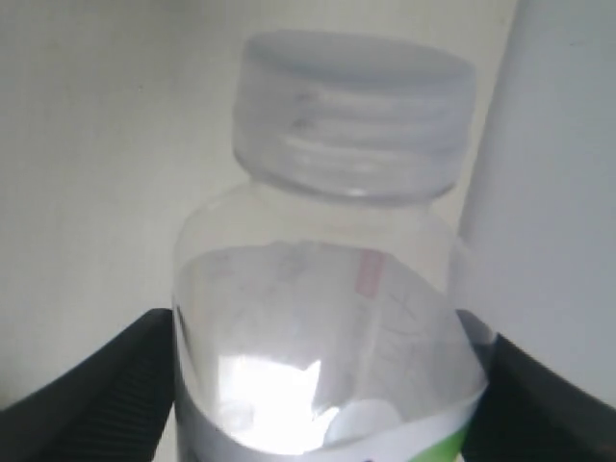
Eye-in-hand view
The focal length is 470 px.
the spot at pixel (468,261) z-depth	0.402 meters.
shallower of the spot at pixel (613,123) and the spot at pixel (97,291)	The spot at pixel (97,291).
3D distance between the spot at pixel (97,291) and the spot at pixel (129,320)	0.026 meters.
